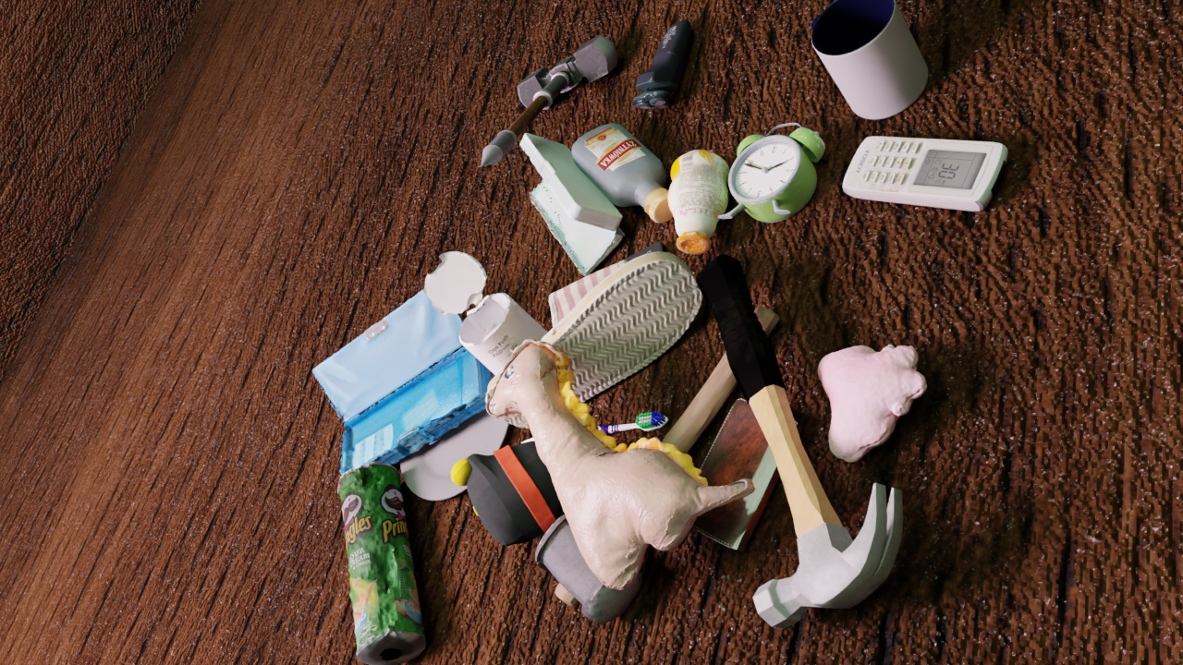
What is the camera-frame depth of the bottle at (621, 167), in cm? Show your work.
Edge pixels: (584, 133), (670, 219)
Real span parallel to the image plane ≈ 14.0 cm
Apparent span = √((670 - 584)² + (219 - 133)²) = 122 px
Focal length ≈ 850 px
Depth = focal length × real span / apparent span = 850 × 14.0 / 122 = 97.5 cm
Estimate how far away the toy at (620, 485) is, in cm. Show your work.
Edge pixels: (518, 351), (744, 497)
Real span parallel to the image plane ≈ 23.9 cm
Apparent span = √((744 - 518)² + (497 - 351)²) = 269 px
Depth = focal length × real span / apparent span = 850 × 23.9 / 269 = 75.5 cm
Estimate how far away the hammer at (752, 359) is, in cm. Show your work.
Edge pixels: (728, 254), (792, 625)
Real span parallel to the image plane ≈ 31.1 cm
Apparent span = √((792 - 728)² + (625 - 254)²) = 376 px
Depth = focal length × real span / apparent span = 850 × 31.1 / 376 = 70.3 cm
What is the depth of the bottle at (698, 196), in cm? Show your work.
Edge pixels: (699, 150), (697, 255)
Real span parallel to the image plane ≈ 11.0 cm
Apparent span = √((699 - 697)² + (255 - 150)²) = 105 px
Depth = focal length × real span / apparent span = 850 × 11.0 / 105 = 89.0 cm
